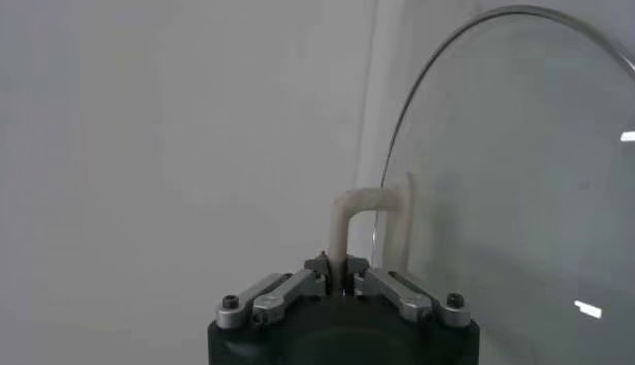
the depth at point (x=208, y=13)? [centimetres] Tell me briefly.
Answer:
Around 47.7 cm.
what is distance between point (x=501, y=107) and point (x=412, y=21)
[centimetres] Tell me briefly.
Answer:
It's about 19.8 cm.
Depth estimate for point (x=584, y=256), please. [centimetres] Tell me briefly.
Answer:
12.1 cm.
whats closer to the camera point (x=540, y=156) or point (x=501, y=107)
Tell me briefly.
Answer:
Point (x=540, y=156), by the look of it.
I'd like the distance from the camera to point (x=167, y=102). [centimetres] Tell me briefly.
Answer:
Approximately 47.7 cm.
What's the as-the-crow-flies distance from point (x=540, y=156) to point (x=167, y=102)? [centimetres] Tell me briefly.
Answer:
roughly 46.4 cm
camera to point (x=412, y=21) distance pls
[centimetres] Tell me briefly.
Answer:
Maybe 33.4 cm.
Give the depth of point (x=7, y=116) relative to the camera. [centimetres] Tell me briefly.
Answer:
I'd say 44.3 cm.
